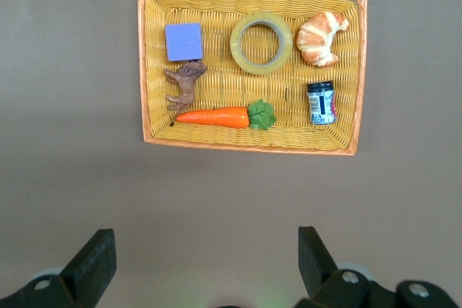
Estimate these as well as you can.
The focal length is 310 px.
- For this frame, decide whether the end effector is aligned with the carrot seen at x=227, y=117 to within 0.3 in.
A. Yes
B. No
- B
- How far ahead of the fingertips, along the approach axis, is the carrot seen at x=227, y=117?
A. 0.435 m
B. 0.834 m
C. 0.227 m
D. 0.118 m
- A
